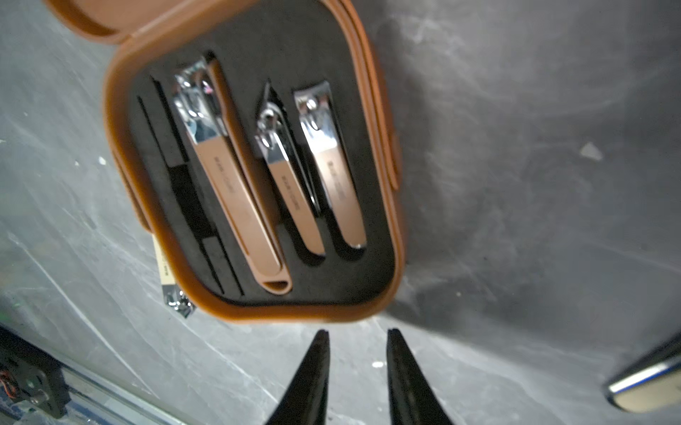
1. For alignment with the case near (294, 43), how should the TCP move across and up or down in its own frame? Measure in centimeters.
left: 1.6 / up: 9.7
2. Forward gap along the gripper's pointing direction between gripper tips and the case near (294, 43)? Measure in centimeters.
2.2
